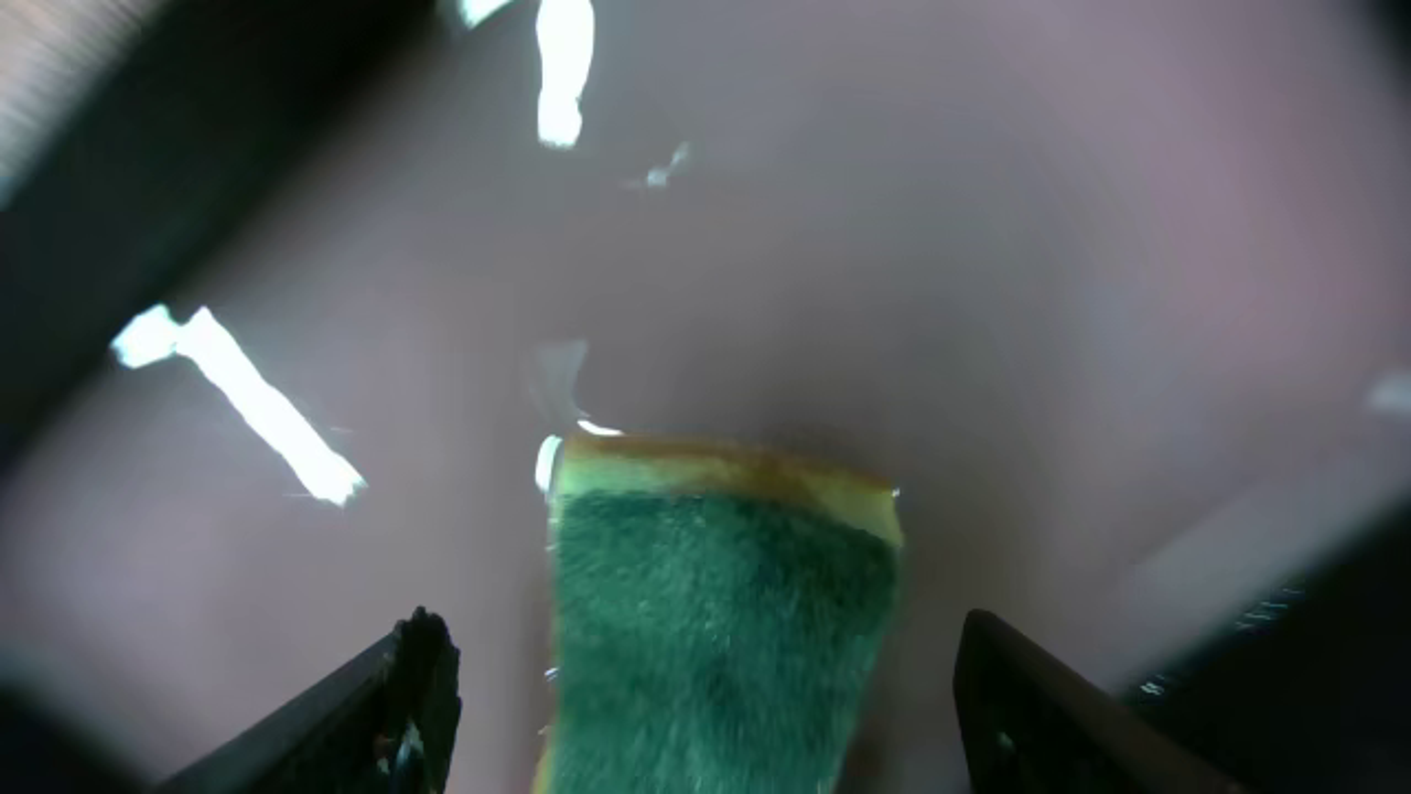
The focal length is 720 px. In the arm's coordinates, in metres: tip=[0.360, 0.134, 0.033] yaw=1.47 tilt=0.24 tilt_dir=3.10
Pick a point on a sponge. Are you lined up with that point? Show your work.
Sponge: at (728, 548)
Spot straight below the gripper: (702, 602)
Offset right in the image ≈ 0.003 m
Offset up in the image ≈ 0.008 m
Image right, in the arm's axes = (cos(yaw), sin(yaw)) = (cos(1.47), sin(1.47)) = (0.101, 0.995)
Image up, in the arm's axes = (-sin(yaw), cos(yaw)) = (-0.995, 0.101)
Move = offset right · image right + offset up · image up = 0.003 · (0.101, 0.995) + 0.008 · (-0.995, 0.101) = (-0.008, 0.004) m
Goal = tip + move = (0.360, 0.134) + (-0.008, 0.004) = (0.352, 0.138) m
Length of the move = √((-0.008)² + 0.004²) = 0.009 m
Lined up (within 0.02 m)? 0.009 < 0.02, so yes
